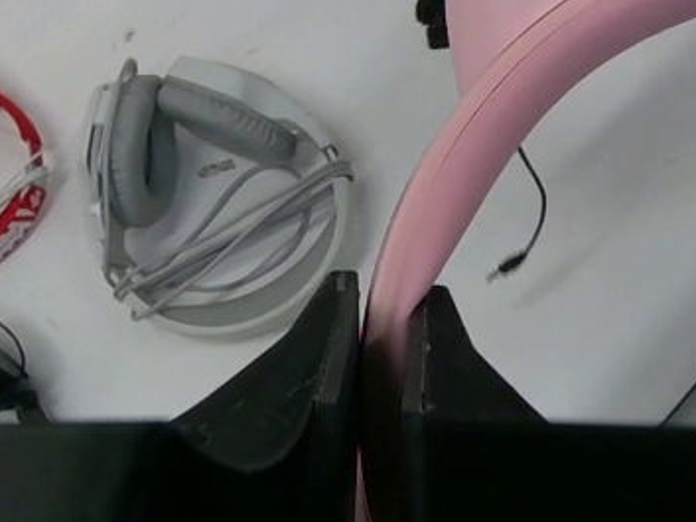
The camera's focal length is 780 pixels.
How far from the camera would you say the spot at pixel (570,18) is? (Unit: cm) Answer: 11.7 cm.
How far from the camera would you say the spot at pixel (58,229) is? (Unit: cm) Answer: 65.3 cm.
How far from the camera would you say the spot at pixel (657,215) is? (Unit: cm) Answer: 57.0 cm.
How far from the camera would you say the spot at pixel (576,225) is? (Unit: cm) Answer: 57.9 cm.
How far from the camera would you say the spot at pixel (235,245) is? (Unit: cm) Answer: 61.2 cm.
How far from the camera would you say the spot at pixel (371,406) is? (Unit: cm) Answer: 11.8 cm.
